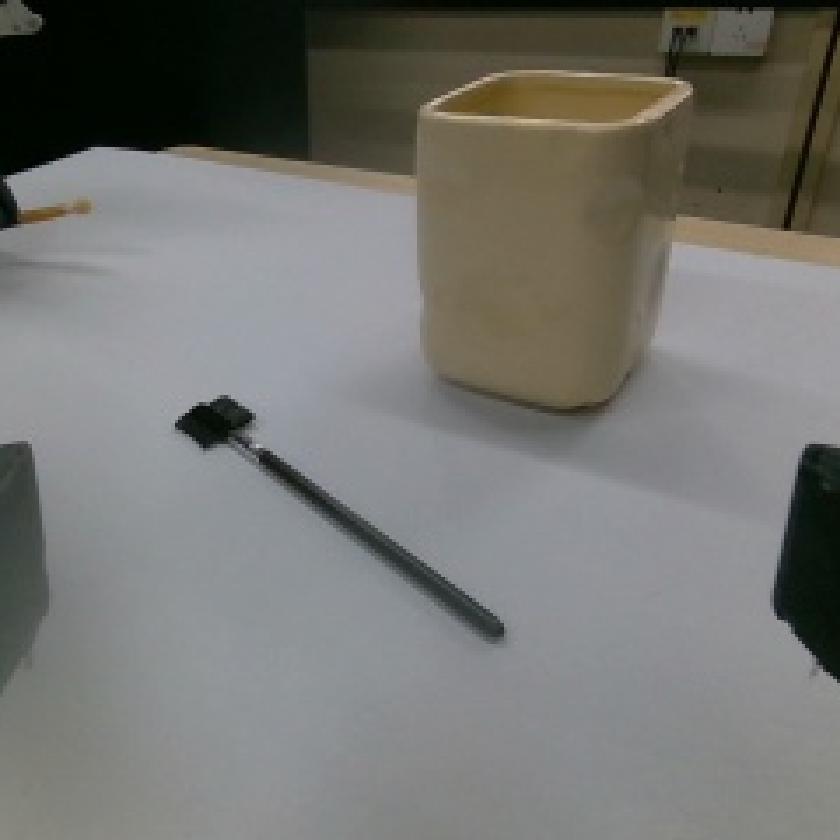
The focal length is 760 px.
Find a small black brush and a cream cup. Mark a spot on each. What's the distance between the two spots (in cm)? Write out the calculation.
Small black brush: pixel (341, 512), depth ~ 25.7 cm
Cream cup: pixel (547, 229), depth ~ 25.6 cm
Offset across the image ~ 11.8 cm
Depth offset = 25.7 - 25.6 = 0.1 cm
Straight-line distance = sqrt(offset across the image**2 + depth offset**2) = sqrt(11.8**2 + 0.1**2) = 11.8 cm
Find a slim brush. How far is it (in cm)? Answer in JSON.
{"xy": [50, 215], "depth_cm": 53.1}
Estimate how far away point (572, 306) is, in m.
0.267
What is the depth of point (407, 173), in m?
1.788
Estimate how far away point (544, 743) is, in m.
0.184
